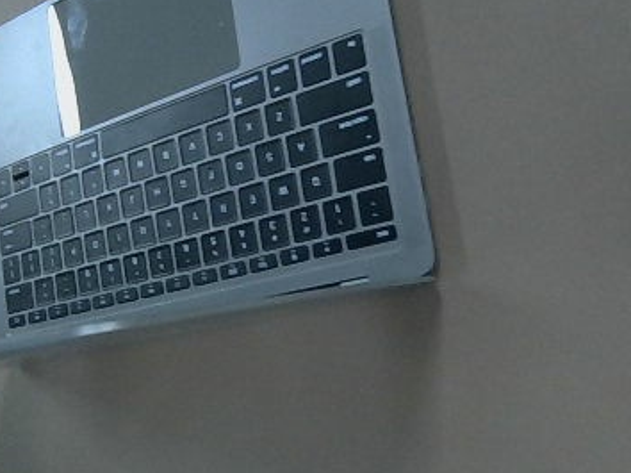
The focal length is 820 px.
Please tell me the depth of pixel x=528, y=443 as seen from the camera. About 0.358 meters
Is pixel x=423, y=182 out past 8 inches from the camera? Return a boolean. True
